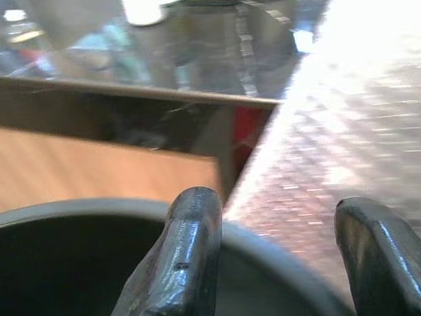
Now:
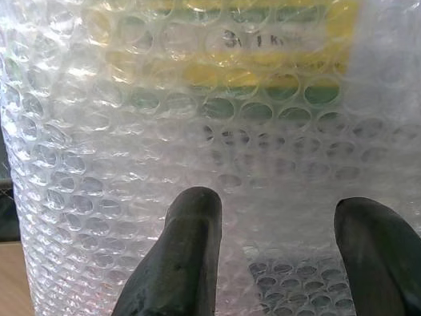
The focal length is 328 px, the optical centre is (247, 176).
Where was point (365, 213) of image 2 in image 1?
on the gripper
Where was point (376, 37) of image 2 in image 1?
out of view
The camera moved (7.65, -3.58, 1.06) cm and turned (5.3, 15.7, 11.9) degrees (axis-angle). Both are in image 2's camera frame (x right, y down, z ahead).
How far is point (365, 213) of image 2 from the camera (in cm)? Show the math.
In image 1: it moves with the camera, so can't triangulate
Estimated depth ≈ 8.3 cm
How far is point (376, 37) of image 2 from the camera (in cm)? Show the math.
In image 1: out of view, so can't triangulate
Estimated depth ≈ 8.3 cm
